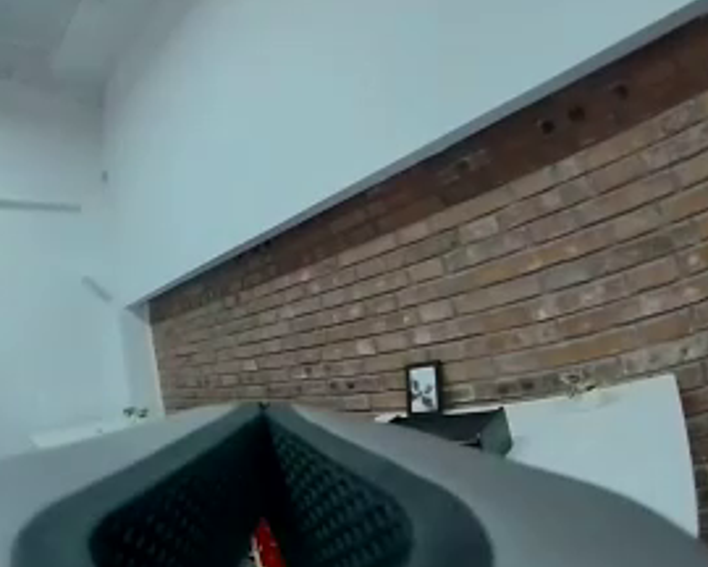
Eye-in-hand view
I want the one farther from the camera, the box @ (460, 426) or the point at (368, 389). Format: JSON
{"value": "point at (368, 389)"}
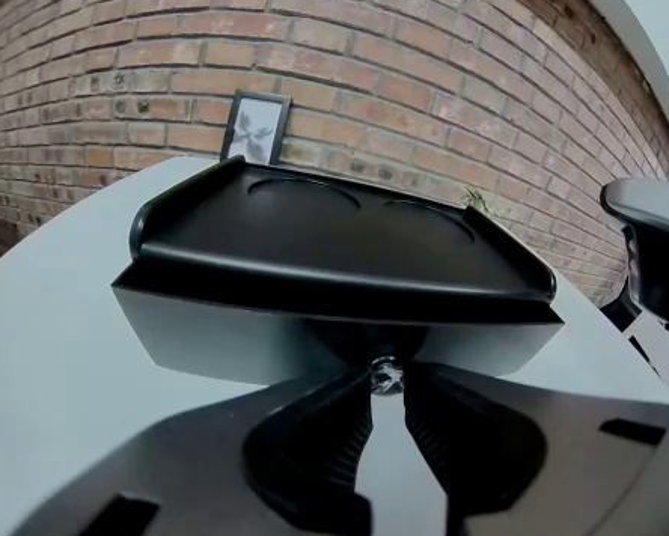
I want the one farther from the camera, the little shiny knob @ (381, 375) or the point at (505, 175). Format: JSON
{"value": "point at (505, 175)"}
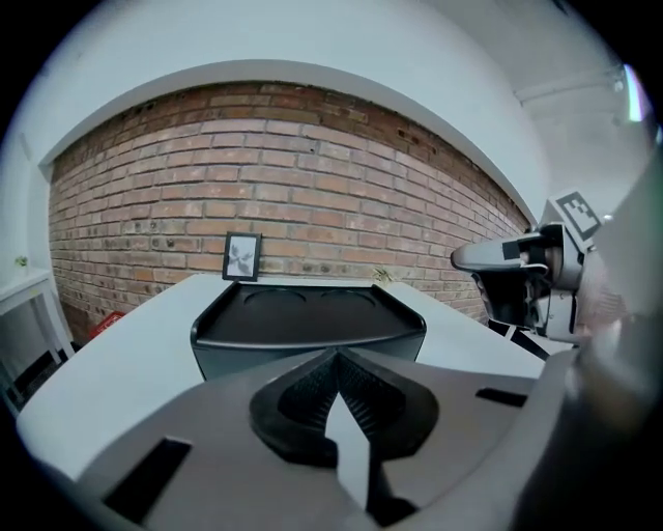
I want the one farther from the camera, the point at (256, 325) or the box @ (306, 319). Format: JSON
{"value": "box @ (306, 319)"}
